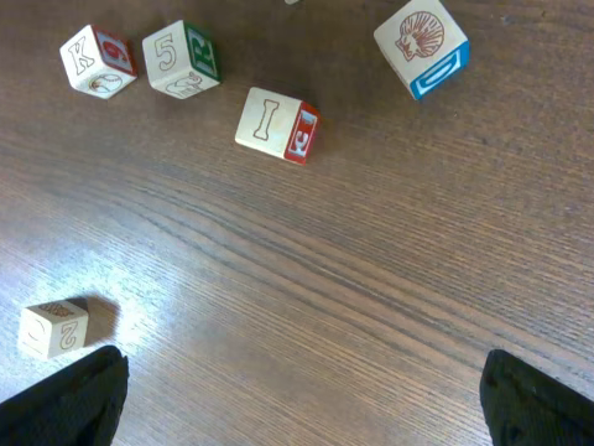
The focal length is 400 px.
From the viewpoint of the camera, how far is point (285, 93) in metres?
0.236

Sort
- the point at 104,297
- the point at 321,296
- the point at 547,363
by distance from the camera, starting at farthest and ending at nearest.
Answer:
1. the point at 104,297
2. the point at 321,296
3. the point at 547,363

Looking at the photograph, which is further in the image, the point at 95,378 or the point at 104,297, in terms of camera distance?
the point at 104,297

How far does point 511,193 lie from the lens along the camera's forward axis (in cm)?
19.2

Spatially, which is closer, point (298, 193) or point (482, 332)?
point (482, 332)

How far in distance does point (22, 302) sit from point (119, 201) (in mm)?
134

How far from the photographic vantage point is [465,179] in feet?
0.654

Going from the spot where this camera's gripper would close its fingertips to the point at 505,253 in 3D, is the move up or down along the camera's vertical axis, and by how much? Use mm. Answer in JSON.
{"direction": "up", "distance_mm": 20}

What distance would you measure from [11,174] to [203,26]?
8.22 inches

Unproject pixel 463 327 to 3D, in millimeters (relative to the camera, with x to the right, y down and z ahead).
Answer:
(84, 53, 201)

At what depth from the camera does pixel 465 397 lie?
0.658 feet

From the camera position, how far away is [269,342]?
0.796ft

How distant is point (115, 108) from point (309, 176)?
15.8cm

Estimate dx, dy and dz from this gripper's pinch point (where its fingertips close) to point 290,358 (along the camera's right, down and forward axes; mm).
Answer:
(-5, 46, 143)

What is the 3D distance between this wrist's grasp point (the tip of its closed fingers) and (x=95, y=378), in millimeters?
44

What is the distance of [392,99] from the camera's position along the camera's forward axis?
0.212 metres

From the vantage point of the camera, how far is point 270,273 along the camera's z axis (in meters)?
0.242

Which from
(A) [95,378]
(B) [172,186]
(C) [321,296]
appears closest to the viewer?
(A) [95,378]

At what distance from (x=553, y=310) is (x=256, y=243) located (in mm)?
159

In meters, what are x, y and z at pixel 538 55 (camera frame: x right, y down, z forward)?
(0.114, -0.079, 0.186)

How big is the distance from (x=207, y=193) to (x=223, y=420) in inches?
5.72

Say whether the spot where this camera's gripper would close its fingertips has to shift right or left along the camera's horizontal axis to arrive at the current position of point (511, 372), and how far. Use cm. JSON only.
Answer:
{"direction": "right", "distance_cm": 4.3}

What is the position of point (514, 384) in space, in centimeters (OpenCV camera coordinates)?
(4.4, 3.3, 8.1)

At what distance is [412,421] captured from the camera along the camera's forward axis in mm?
211

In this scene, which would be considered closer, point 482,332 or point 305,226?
point 482,332

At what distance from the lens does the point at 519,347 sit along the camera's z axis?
191 millimetres

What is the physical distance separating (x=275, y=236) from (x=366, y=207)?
5.8 cm
